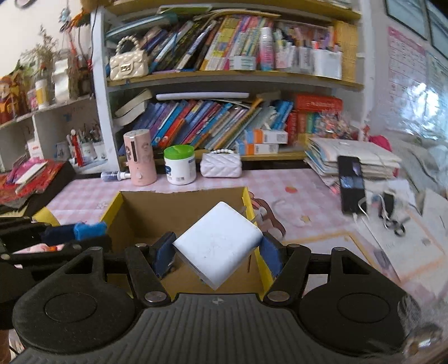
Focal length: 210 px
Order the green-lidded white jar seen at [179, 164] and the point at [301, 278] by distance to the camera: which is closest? Between the green-lidded white jar seen at [179, 164] and the point at [301, 278], the one that comes first in depth is the point at [301, 278].
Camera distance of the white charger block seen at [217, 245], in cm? From the viewpoint of this photo, the white charger block seen at [217, 245] is 12.3 cm away.
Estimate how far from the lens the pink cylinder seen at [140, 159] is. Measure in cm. The depth of the pink cylinder seen at [140, 159] is 59.1 cm.
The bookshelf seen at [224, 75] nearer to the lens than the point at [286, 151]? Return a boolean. true
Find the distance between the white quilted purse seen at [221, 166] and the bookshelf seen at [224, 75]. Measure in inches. The Euclidean distance from the white quilted purse seen at [221, 166] to the bookshelf seen at [224, 75] measures 11.8 in.
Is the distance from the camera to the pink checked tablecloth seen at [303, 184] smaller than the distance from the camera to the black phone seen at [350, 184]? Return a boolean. false
